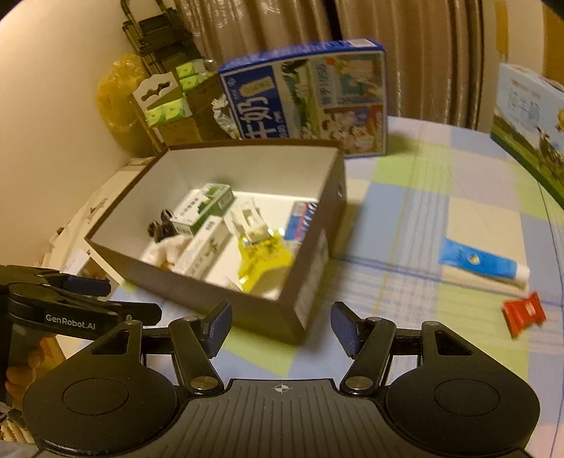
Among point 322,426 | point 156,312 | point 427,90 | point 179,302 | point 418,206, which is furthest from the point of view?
point 427,90

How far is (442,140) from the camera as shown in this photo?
48.8 centimetres

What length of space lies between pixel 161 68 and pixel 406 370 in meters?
1.966

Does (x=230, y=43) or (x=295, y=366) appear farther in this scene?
(x=230, y=43)

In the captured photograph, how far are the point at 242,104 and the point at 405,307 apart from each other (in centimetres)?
41.1

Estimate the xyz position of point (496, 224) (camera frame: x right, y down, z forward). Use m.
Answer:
(0.346, -0.031, 0.324)

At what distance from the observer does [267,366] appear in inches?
11.08

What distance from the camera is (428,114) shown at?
1.240 meters

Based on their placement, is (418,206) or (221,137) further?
(221,137)

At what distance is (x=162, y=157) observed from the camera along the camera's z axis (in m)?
0.455

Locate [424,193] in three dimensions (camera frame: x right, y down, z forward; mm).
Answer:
(241, -85, 399)

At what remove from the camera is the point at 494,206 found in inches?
13.58

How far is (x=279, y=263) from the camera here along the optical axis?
33.4cm

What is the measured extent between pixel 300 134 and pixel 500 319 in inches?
17.48

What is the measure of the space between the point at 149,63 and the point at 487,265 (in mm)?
1933

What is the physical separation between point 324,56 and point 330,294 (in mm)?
360

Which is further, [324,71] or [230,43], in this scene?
[230,43]

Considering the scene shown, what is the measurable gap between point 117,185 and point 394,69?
171.6 centimetres

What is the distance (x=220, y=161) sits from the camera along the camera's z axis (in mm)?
447

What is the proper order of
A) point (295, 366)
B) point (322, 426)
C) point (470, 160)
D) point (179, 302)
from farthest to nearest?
point (470, 160)
point (179, 302)
point (295, 366)
point (322, 426)

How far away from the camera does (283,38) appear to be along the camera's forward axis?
1247 mm

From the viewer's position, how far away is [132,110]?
3.925ft

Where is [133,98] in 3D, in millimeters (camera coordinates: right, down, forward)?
(-821, -797, 1115)
